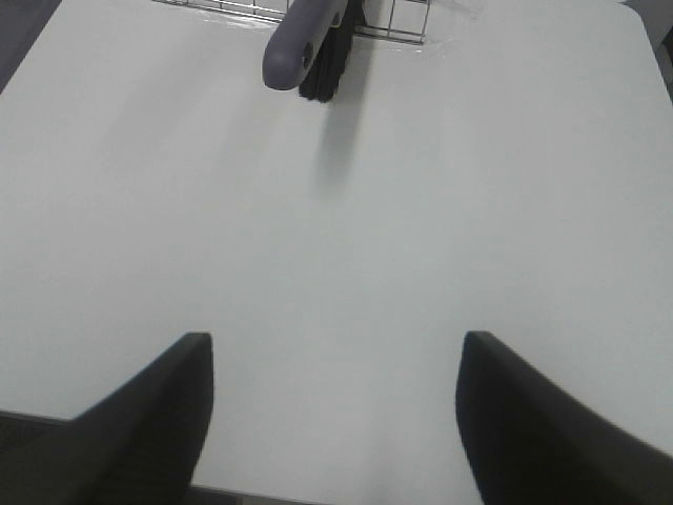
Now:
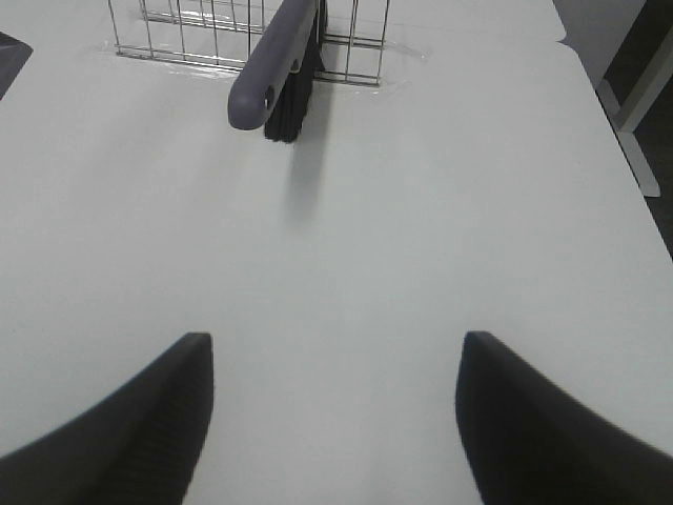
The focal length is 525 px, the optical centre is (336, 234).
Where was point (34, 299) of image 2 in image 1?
[61, 252]
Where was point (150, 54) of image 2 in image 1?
[186, 1]
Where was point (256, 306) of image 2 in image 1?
[282, 274]
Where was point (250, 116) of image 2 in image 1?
[286, 74]
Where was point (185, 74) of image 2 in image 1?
[221, 23]
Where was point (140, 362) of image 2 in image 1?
[164, 323]
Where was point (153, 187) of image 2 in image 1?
[182, 144]
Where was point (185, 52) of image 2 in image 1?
[222, 0]
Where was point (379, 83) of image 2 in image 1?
[423, 41]
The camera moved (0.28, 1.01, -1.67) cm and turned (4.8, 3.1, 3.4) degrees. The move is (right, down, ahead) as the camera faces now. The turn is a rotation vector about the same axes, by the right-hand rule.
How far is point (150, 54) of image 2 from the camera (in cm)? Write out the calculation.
Match in image 1: (186, 1)
Lens distortion: small
Corrected for the turn = (186, 1) rotated by (-4.8, -3.1, -3.4) degrees = (148, 58)
Disparity in y = 58 - 54 = 4 px, too small to triangulate
Estimated depth ≈ 60.1 cm
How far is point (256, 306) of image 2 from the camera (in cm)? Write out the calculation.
Match in image 1: (282, 274)
Lens distortion: small
Corrected for the turn = (282, 274) rotated by (-4.8, -3.1, -3.4) degrees = (256, 323)
Disparity in y = 323 - 306 = 17 px
Pixels from centre = 323 - 234 = 89 px
Depth = (focal length · move down - pixels from centre · move ahead) / disparity = (525 · 1.01 - 89 · (-1.67)) / 17 = (530.25 - (-148.63)) / 17 = 678.88 / 17 = 39.9 cm
